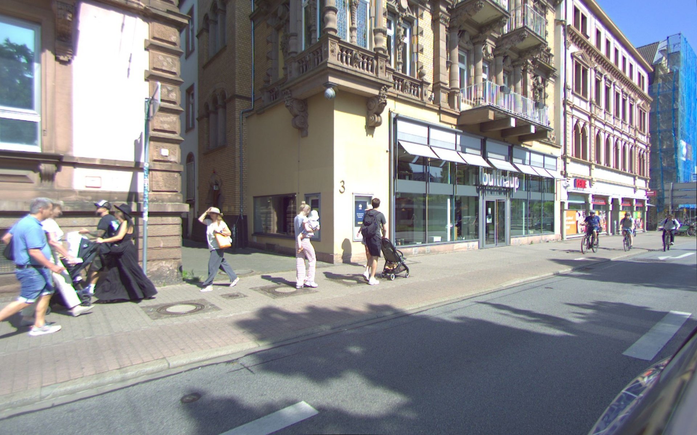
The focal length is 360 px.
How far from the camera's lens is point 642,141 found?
3348cm

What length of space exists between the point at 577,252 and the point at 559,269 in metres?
5.68

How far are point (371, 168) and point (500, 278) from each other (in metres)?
4.97

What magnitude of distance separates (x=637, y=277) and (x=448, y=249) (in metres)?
5.87

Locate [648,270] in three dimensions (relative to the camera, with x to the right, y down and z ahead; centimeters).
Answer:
(865, 156, 1022)

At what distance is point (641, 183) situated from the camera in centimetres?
3364

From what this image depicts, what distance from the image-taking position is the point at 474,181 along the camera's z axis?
1567 cm

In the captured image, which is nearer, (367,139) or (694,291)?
(694,291)

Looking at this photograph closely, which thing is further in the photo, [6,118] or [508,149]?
[508,149]

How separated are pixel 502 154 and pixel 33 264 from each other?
16.8m

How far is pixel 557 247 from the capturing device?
16887 millimetres

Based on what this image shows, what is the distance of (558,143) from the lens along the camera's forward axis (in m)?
20.9

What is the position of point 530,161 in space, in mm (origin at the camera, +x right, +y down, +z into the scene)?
(9455, -2510, 18282)

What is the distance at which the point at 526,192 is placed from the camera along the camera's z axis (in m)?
18.3

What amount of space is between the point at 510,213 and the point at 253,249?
11.9 m

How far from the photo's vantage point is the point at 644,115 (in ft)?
112

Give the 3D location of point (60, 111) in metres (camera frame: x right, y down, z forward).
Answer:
(-5.21, -1.81, 6.63)

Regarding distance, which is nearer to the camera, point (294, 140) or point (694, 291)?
point (694, 291)

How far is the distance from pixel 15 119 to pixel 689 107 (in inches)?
2119

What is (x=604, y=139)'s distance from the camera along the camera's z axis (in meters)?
26.5

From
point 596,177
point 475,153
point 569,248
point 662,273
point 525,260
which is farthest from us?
point 596,177

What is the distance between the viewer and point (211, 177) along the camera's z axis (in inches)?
657

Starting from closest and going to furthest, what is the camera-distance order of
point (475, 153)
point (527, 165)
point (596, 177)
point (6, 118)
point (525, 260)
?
1. point (6, 118)
2. point (525, 260)
3. point (475, 153)
4. point (527, 165)
5. point (596, 177)
